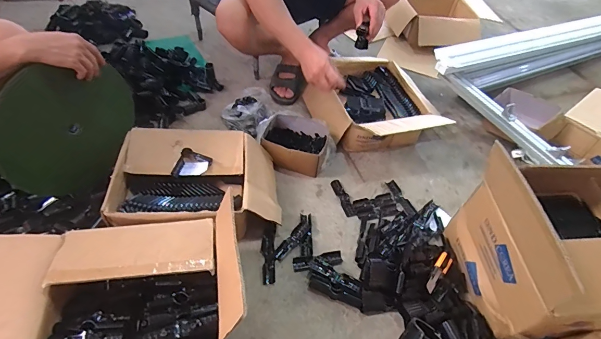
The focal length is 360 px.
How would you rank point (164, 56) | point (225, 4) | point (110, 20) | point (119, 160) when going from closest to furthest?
1. point (119, 160)
2. point (225, 4)
3. point (164, 56)
4. point (110, 20)

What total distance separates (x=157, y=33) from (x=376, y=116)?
3.615ft

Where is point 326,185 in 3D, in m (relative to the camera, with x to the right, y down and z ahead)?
(0.079, 0.050, 1.104)

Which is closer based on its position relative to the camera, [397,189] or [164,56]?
[397,189]

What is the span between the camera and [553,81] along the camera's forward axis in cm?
162.2

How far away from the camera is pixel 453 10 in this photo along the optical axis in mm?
1848

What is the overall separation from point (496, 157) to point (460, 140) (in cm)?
61.3

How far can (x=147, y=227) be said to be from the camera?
0.800m

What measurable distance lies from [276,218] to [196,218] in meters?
0.203

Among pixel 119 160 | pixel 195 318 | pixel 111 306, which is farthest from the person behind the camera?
pixel 119 160

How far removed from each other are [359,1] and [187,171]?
28.79 inches

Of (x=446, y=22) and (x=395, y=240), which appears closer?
(x=395, y=240)

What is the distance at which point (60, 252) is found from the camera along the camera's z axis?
2.332ft

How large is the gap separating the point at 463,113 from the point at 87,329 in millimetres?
1400

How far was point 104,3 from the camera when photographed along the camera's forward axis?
1572 millimetres

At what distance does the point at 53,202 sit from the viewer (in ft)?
2.948

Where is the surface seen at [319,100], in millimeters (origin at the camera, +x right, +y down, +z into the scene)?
(67, -242, 1256)

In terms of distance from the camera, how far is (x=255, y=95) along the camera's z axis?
1286 mm

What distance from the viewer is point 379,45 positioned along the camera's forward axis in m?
1.718

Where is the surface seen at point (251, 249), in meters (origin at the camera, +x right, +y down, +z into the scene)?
(-0.126, 0.204, 0.921)

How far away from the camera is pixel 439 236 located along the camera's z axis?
3.289 ft

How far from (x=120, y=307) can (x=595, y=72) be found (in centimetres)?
214.5

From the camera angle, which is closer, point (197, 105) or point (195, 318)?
point (195, 318)
